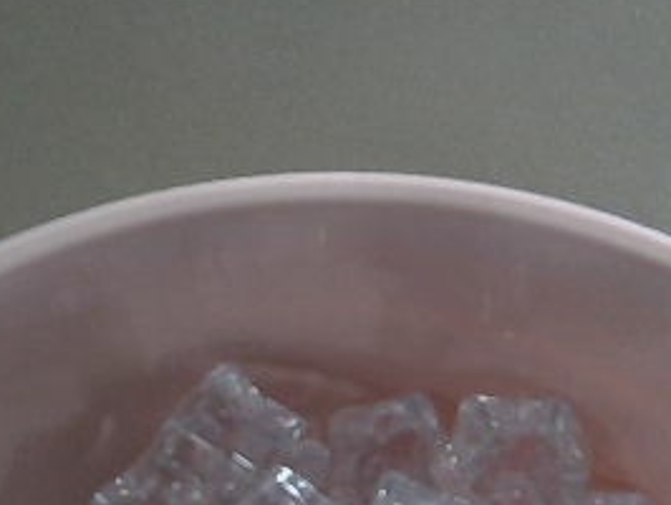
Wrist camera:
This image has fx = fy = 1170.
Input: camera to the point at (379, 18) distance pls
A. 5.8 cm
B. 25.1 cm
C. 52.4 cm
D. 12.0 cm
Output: B
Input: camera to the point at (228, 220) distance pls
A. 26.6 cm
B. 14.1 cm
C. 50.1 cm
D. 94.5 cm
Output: B
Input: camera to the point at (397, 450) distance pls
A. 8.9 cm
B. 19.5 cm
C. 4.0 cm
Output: B
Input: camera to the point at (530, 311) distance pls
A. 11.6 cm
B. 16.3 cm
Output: B
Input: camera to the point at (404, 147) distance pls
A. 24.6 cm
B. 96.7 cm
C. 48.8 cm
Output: A
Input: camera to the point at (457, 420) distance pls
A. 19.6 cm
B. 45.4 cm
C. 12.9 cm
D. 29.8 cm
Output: A
